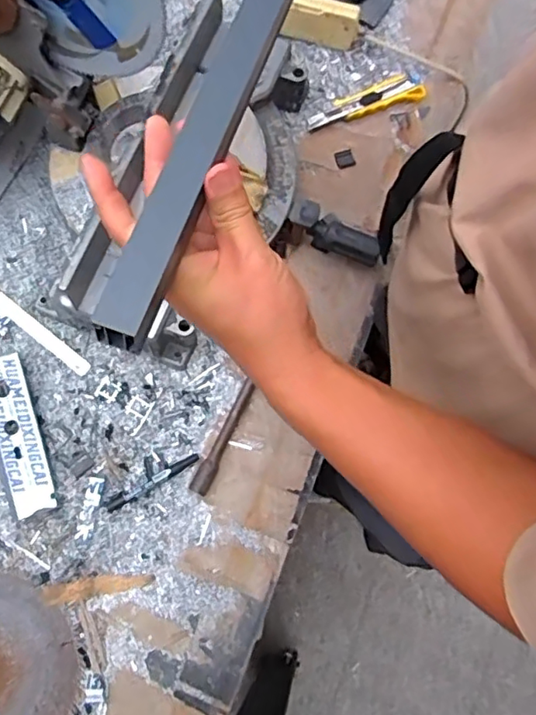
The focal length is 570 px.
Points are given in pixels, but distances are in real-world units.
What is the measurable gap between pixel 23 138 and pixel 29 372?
341mm

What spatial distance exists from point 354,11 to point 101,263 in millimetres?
545

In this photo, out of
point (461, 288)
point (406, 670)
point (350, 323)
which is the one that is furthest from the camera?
point (406, 670)

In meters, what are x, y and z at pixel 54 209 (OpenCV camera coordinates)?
(-0.301, -0.207, 0.778)

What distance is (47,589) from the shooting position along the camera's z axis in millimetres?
676

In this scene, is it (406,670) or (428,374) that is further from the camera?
(406,670)

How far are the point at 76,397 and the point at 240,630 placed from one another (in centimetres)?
35.6

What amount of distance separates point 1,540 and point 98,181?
1.787 ft

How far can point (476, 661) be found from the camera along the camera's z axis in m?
1.331

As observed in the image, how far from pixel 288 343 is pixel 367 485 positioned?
9.9cm

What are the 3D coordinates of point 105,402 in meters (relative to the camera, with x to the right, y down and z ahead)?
(-0.216, 0.060, 0.738)

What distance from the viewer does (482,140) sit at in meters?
0.352

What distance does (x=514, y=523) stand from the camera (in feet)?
1.108

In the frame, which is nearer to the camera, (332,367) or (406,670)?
(332,367)

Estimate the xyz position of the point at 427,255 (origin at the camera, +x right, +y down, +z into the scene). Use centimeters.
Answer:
(11.7, -7.6, 45.2)

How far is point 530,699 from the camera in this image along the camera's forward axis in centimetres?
130.2

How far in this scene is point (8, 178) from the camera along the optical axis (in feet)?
2.581

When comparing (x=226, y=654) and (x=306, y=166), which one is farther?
(x=306, y=166)

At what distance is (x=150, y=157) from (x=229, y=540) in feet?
1.617

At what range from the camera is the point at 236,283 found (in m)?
0.346

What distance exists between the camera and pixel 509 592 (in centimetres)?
32.0

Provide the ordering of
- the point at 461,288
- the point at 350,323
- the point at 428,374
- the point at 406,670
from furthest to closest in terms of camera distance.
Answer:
the point at 406,670
the point at 350,323
the point at 428,374
the point at 461,288

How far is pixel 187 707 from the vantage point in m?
0.649
